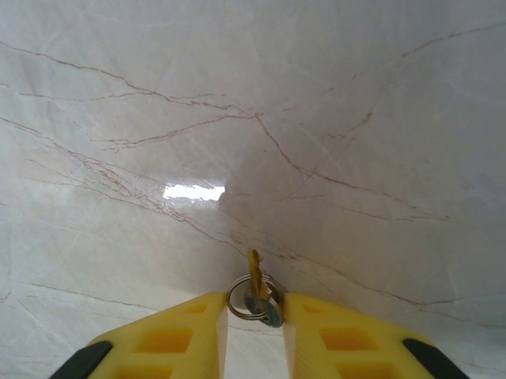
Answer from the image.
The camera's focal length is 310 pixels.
* **wrist-cam end effector alignment to the key at (x=254, y=277) (inches; use signs: + is right and up):** (0.0, 0.4)
